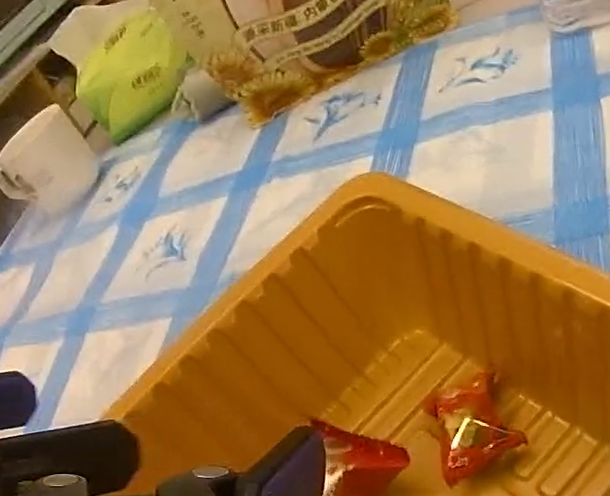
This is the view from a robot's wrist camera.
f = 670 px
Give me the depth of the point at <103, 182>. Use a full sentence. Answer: The point at <103, 182> sits 65.5 cm from the camera.
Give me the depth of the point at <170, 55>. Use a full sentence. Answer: The point at <170, 55> sits 67.5 cm from the camera.
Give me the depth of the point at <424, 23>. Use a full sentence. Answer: The point at <424, 23> sits 51.2 cm from the camera.
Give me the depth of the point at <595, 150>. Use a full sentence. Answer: The point at <595, 150> sits 33.0 cm from the camera.
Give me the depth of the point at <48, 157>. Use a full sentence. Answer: The point at <48, 157> sits 62.0 cm from the camera.
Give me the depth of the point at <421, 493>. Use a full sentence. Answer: The point at <421, 493> sits 24.9 cm from the camera.
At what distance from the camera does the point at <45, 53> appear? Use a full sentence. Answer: The range from the camera to the point at <45, 53> is 124.7 cm.
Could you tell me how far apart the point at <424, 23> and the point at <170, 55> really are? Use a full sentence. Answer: Between the point at <424, 23> and the point at <170, 55>, the distance is 28.4 cm.
